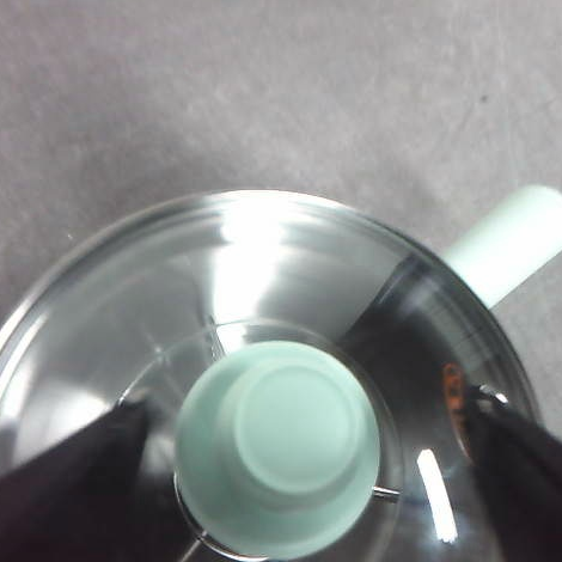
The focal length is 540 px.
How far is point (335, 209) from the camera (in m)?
0.177
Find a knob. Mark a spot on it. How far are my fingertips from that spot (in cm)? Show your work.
Where the fingertips would meet: at (311, 406), depth ~ 12.3 cm
Knob: at (276, 445), depth ~ 10.7 cm
Forward = object depth - fingertip depth = 10.7 - 12.3 = -1.6 cm
Right of the fingertips ~ -0.7 cm
Down from the fingertips ~ 0.4 cm
Straight-line distance = sqrt(forward**2 + right**2 + down**2) = sqrt((-1.6)**2 + (-0.7)**2 + 0.4**2) = 1.8 cm
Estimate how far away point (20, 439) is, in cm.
14.6
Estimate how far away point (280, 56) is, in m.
0.387
